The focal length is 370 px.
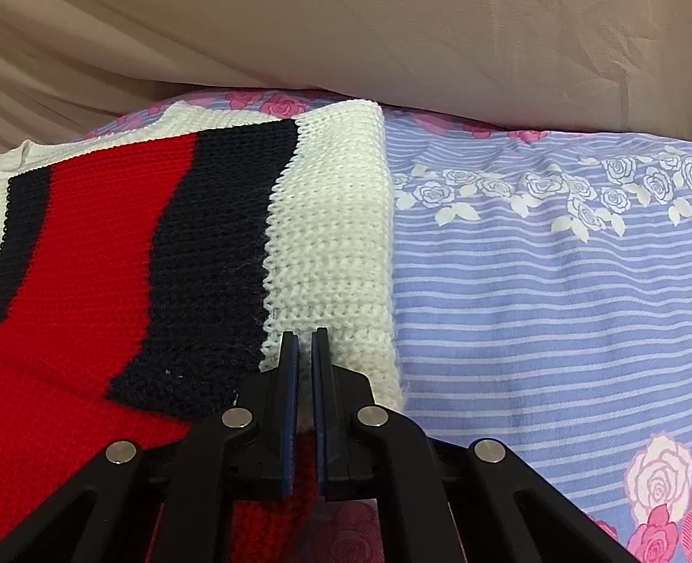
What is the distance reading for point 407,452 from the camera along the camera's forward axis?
0.214ft

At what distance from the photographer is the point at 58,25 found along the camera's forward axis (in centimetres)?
18.2

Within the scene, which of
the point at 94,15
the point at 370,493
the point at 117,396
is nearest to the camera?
the point at 370,493

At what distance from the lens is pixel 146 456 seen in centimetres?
6.2

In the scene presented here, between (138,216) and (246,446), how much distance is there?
0.126 m

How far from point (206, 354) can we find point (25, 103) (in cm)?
39.3

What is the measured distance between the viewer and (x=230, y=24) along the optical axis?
189mm

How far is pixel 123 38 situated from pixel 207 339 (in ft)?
0.800

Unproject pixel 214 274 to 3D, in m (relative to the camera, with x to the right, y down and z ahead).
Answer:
(-0.047, -0.002, 0.130)

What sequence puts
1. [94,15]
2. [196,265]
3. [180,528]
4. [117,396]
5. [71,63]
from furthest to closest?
[71,63]
[94,15]
[196,265]
[117,396]
[180,528]

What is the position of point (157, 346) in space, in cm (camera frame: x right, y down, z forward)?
(-6.4, 2.3, 11.6)

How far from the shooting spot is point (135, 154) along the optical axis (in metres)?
0.166

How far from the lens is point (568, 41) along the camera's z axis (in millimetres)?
154

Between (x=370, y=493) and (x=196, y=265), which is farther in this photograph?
(x=196, y=265)

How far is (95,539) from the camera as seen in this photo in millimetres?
39

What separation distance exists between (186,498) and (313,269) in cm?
8.4

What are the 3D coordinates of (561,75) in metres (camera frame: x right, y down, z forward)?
(0.133, -0.118, 0.174)

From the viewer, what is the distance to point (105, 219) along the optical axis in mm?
151

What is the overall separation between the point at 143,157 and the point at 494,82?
0.205m

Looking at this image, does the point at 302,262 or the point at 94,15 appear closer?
the point at 302,262

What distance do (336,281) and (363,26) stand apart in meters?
0.157

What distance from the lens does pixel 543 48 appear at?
163 mm

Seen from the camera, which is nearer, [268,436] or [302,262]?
[268,436]
